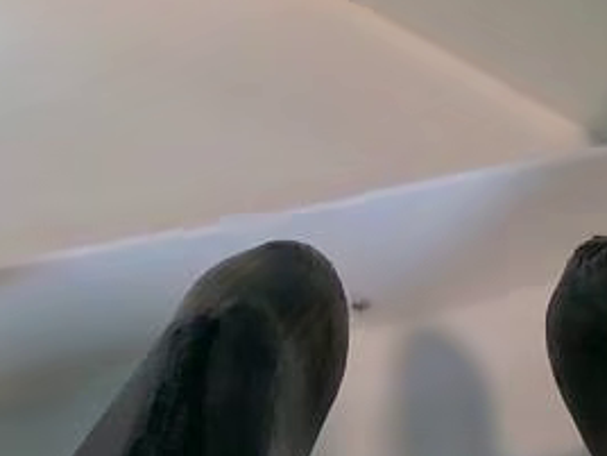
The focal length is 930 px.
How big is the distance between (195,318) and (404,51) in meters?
0.148

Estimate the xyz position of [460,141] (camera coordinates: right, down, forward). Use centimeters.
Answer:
(3.2, -1.8, 19.1)

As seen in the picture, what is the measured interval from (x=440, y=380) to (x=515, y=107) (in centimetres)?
8.1

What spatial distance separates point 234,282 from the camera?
87 mm

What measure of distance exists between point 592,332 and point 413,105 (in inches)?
4.71

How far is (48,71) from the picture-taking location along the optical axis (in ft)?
0.647

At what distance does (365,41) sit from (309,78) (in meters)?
0.020

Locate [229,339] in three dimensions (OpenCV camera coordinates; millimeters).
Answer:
(-6, 9, 76)

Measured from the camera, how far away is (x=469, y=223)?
155mm

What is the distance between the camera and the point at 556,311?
0.101 meters

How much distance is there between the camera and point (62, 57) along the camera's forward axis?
20.1 cm

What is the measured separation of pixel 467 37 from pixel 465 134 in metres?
0.030

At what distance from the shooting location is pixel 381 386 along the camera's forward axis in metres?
0.142

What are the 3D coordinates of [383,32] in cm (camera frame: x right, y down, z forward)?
(1.9, -4.6, 22.0)

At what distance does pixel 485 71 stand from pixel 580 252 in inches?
4.71

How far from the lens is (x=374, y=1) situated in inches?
8.75

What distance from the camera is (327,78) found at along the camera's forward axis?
0.206 metres

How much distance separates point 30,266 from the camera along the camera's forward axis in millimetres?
130
